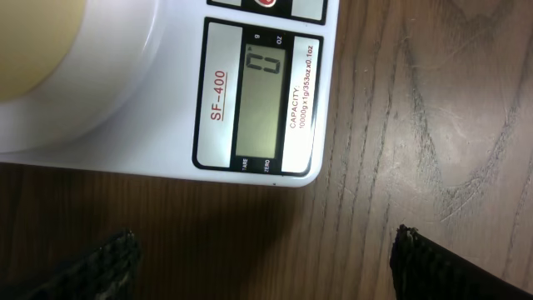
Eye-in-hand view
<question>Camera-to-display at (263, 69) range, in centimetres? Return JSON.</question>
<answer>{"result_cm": 12.7}</answer>
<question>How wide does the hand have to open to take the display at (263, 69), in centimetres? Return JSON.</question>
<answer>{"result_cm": 1.9}</answer>
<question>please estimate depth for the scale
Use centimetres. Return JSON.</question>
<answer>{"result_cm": 12.4}</answer>
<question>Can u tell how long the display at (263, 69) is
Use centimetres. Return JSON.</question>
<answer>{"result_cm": 5.2}</answer>
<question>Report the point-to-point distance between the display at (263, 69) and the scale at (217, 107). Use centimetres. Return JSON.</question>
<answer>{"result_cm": 2.8}</answer>
